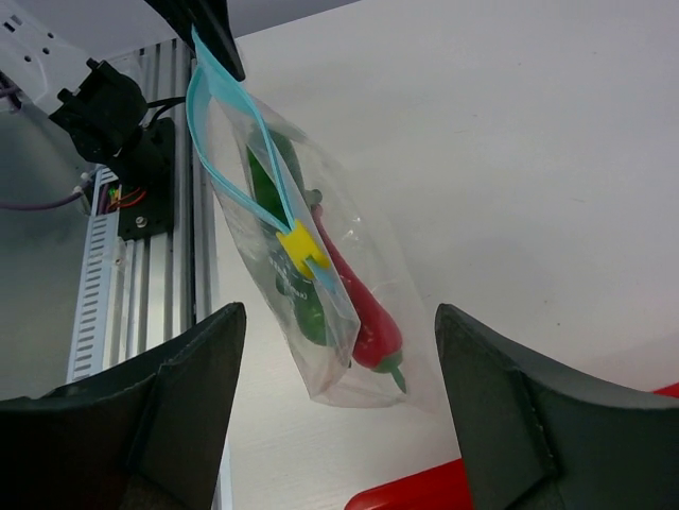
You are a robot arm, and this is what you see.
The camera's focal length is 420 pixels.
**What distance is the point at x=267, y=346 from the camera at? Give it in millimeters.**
412 millimeters

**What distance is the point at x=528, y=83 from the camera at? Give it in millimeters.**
521 millimeters

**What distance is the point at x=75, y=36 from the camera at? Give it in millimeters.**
679 millimeters

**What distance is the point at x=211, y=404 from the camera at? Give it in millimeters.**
112 millimeters

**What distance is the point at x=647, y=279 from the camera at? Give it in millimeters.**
377 millimeters

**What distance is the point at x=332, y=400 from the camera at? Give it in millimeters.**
369 millimeters

